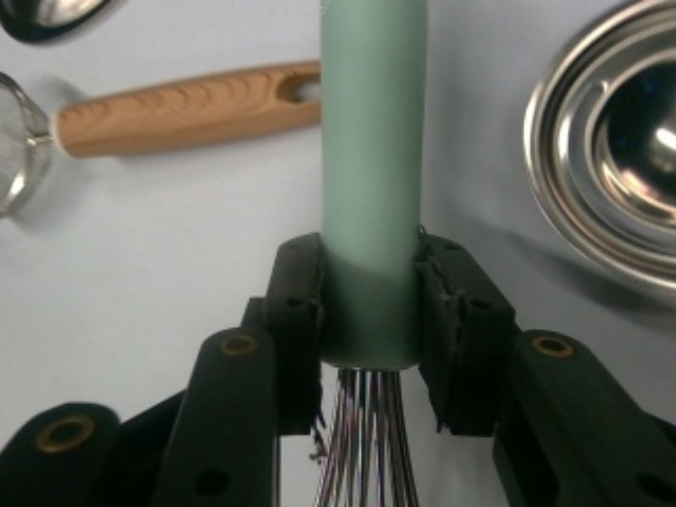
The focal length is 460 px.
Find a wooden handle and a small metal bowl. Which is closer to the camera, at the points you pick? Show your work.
Wooden handle: pixel (184, 110), depth ≈ 15.6 cm
Small metal bowl: pixel (655, 159), depth ≈ 10.4 cm
Depths: 10.4 < 15.6
Closer: small metal bowl
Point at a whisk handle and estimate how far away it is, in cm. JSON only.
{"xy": [372, 159], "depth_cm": 8.8}
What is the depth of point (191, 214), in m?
0.174
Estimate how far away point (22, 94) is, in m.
0.191
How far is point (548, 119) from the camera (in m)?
0.114
